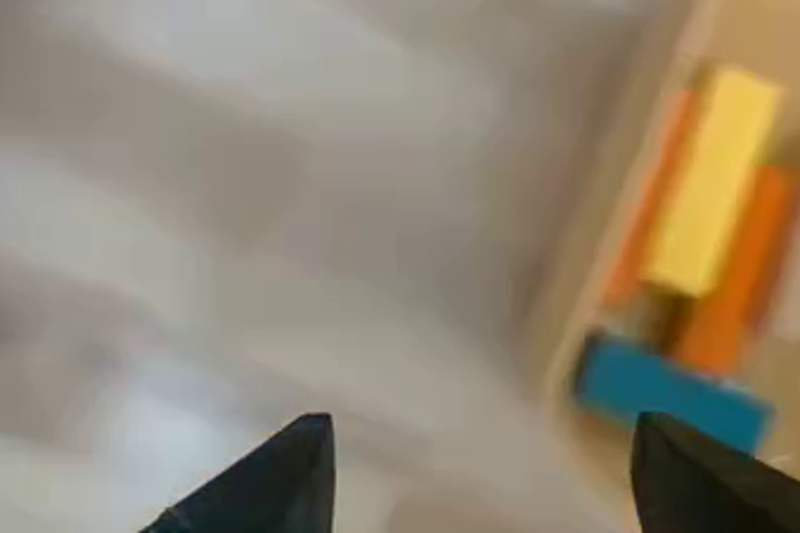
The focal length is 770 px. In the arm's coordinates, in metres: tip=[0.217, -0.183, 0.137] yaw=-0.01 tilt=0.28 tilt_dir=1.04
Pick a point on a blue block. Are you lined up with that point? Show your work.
Blue block: at (630, 384)
Where the gripper would land: (398, 329)
Gap right in the picture ≈ 0.073 m
Gap up in the picture ≈ -0.016 m
Picture right, in the arm's axes = (cos(yaw), sin(yaw)) = (cos(-0.01), sin(-0.01)) = (1.000, -0.010)
Picture up, in the arm's axes = (-sin(yaw), cos(yaw)) = (0.010, 1.000)
Move = gap right · picture right + gap up · picture up = 0.073 · (1.000, -0.010) + (-0.016) · (0.010, 1.000) = (0.073, -0.017) m
Target = tip + move = (0.217, -0.183) + (0.073, -0.017) = (0.290, -0.200) m
Distance to move = √(0.073² + (-0.017)²) = 0.075 m
Lined up (within 0.02 m)? 0.075 ≥ 0.02, so no
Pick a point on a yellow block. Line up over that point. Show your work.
Yellow block: at (742, 98)
Where the gripper would land: (398, 329)
Gap right in the picture ≈ 0.103 m
Gap up in the picture ≈ 0.073 m
Picture right, in the arm's axes = (cos(yaw), sin(yaw)) = (cos(-0.01), sin(-0.01)) = (1.000, -0.010)
Picture up, in the arm's axes = (-sin(yaw), cos(yaw)) = (0.010, 1.000)
Move = gap right · picture right + gap up · picture up = 0.103 · (1.000, -0.010) + 0.073 · (0.010, 1.000) = (0.104, 0.072) m
Target = tip + move = (0.217, -0.183) + (0.104, 0.072) = (0.321, -0.111) m
Distance to move = √(0.104² + 0.072²) = 0.126 m
Lined up before moving (within 0.02 m)? 0.126 ≥ 0.02, so no
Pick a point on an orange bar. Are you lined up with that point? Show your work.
Orange bar: at (713, 337)
Where the gripper would land: (398, 329)
Gap right in the picture ≈ 0.103 m
Gap up in the picture ≈ -0.002 m
Picture right, in the arm's axes = (cos(yaw), sin(yaw)) = (cos(-0.01), sin(-0.01)) = (1.000, -0.010)
Picture up, in the arm's axes = (-sin(yaw), cos(yaw)) = (0.010, 1.000)
Move = gap right · picture right + gap up · picture up = 0.103 · (1.000, -0.010) + (-0.002) · (0.010, 1.000) = (0.103, -0.003) m
Target = tip + move = (0.217, -0.183) + (0.103, -0.003) = (0.320, -0.186) m
Distance to move = √(0.103² + (-0.003)²) = 0.103 m
Lined up (within 0.02 m)? 0.103 ≥ 0.02, so no
